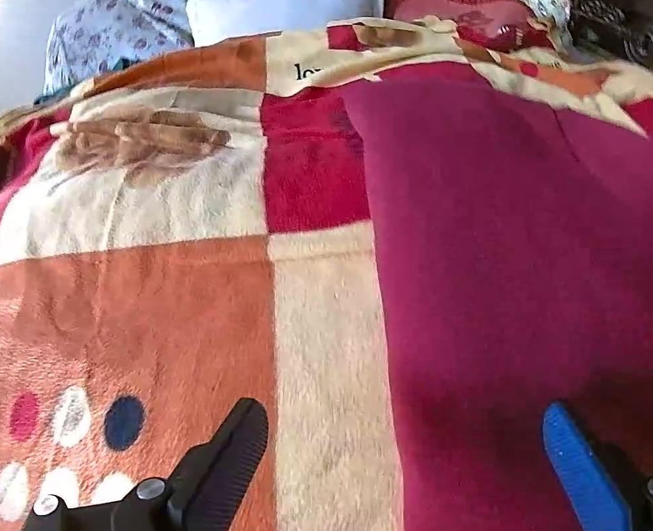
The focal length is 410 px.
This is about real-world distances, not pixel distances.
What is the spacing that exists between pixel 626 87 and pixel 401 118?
0.534 meters

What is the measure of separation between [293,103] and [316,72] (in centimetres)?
7.1

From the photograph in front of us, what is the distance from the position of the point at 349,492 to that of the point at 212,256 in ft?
0.521

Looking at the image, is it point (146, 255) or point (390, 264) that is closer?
point (390, 264)

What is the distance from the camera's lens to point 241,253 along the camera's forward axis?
0.247 m

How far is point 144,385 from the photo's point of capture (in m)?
0.207

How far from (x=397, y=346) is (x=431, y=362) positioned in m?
0.017

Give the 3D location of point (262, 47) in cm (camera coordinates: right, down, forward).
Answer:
(-9.5, -28.3, 47.9)

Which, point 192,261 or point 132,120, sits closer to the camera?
point 192,261

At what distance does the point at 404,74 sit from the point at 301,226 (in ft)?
0.882

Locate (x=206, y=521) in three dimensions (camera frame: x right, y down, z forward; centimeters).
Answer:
(-2.8, 5.1, 7.0)

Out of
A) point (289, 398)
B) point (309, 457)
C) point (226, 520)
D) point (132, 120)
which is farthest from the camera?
point (132, 120)

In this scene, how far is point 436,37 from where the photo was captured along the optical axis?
49.0 centimetres

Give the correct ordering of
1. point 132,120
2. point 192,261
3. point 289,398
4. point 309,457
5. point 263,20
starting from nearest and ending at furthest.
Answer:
1. point 309,457
2. point 289,398
3. point 192,261
4. point 132,120
5. point 263,20

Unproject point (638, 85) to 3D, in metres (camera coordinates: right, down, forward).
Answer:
(0.473, -0.302, 0.462)

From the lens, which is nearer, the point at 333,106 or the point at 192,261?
the point at 192,261

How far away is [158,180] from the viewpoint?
280 mm

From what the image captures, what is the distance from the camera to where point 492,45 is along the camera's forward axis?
676 millimetres

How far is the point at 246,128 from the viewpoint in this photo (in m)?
0.371

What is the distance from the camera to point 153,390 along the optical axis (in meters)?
0.204

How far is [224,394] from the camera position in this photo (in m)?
0.198

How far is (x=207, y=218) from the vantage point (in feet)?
0.855

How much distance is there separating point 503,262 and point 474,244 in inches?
0.53
